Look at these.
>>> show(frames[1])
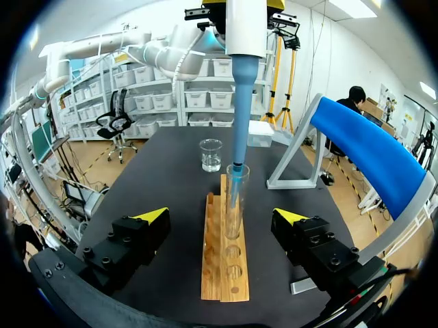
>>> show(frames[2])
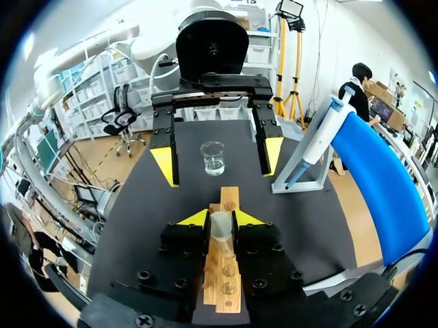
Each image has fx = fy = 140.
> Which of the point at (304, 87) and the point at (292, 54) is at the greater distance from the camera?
point at (304, 87)
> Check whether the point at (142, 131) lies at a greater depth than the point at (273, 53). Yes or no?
Yes.
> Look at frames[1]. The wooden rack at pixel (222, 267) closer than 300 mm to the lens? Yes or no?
Yes.
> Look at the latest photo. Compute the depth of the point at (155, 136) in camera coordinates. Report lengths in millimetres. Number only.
123
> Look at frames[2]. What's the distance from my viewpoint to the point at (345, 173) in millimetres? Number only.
1296
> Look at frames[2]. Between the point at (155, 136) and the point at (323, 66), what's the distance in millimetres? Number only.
2707
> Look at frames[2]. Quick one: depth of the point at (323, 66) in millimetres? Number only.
1549
